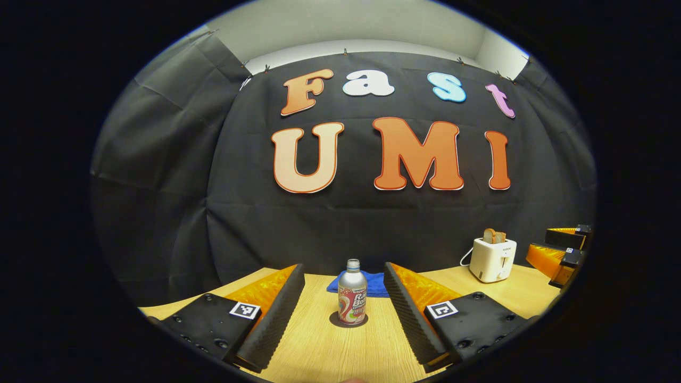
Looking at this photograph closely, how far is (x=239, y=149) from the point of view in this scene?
0.723 metres

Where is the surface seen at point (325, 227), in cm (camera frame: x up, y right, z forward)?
(-15.0, -5.6, 64.4)

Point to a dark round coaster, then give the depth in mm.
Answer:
(336, 320), 303 mm

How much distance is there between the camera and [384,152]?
63.5 centimetres

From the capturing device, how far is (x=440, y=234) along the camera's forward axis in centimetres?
60.5

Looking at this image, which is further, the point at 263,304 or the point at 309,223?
the point at 309,223

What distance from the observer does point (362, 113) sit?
67.2cm

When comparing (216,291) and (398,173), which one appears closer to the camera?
(216,291)

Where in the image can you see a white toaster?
[492, 259]

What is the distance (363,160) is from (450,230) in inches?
19.65

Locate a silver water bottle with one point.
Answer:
(352, 294)

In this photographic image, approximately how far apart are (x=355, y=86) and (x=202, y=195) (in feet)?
3.104

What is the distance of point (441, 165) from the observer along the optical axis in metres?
0.598

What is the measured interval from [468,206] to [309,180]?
0.682m

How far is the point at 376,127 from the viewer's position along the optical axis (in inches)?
25.47

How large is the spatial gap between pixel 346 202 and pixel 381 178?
0.169 metres

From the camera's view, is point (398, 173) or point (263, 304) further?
point (398, 173)

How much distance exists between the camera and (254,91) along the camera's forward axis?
802 mm

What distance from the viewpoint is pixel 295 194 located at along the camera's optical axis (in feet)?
2.179

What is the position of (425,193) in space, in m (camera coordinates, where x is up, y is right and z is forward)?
(-0.001, 0.335, 0.613)
